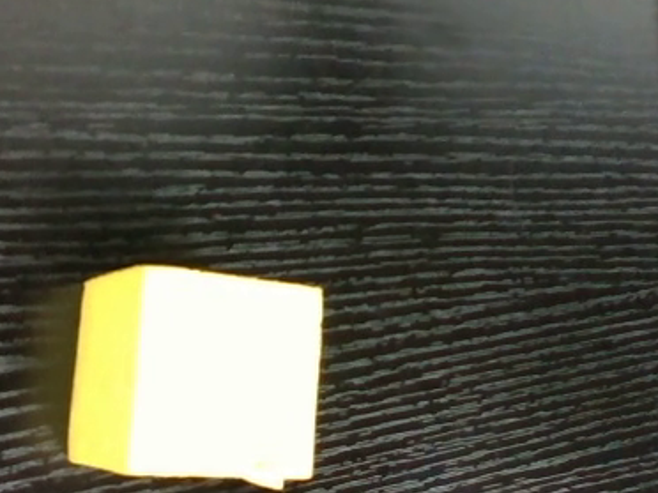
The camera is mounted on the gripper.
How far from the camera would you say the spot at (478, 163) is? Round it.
around 27 centimeters

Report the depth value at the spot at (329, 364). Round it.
around 24 centimeters

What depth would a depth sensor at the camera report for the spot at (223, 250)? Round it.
around 23 centimeters

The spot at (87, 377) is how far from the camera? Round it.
around 21 centimeters

